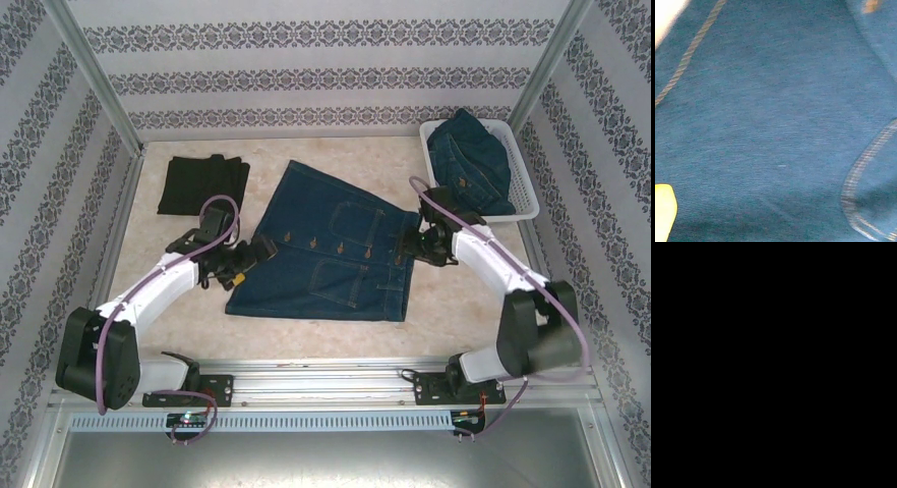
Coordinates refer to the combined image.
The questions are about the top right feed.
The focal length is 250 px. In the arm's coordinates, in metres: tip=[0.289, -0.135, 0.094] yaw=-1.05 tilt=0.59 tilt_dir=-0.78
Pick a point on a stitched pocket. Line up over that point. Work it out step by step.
Stitched pocket: pixel (888, 175)
Spot straight below the gripper: (729, 129)
Offset right in the picture ~ 0.166 m
Offset up in the picture ~ -0.088 m
Picture right, in the arm's axes = (cos(yaw), sin(yaw)) = (cos(-1.05), sin(-1.05)) = (0.498, -0.867)
Picture up, in the arm's axes = (-sin(yaw), cos(yaw)) = (0.867, 0.498)
Move = offset right * picture right + offset up * picture up = 0.166 * (0.498, -0.867) + (-0.088) * (0.867, 0.498) = (0.006, -0.188) m
Target = tip + move = (0.289, -0.135) + (0.006, -0.188) = (0.295, -0.323) m
Length of the move = sqrt(0.006**2 + (-0.188)**2) = 0.188 m
Lined up to begin with (within 0.02 m)? 0.188 >= 0.02, so no
